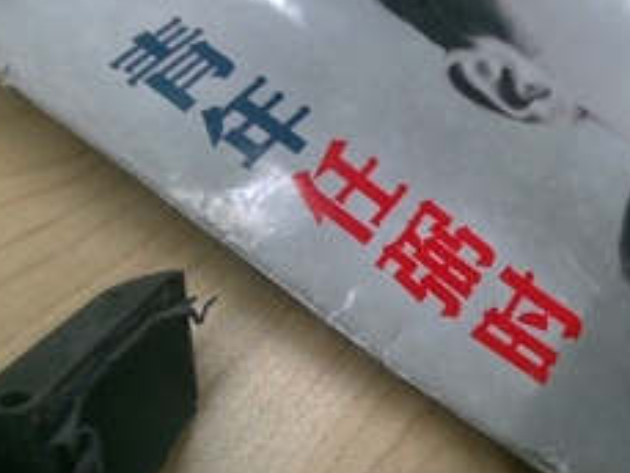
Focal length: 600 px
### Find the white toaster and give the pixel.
Not in this picture.

### Estimate how far from the lens point 207,400 is. [cm] Digits only.
10.0

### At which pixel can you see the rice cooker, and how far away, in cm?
No rice cooker in view.

### Point to the magazine, then give the depth in cm.
579,193, 10.4 cm

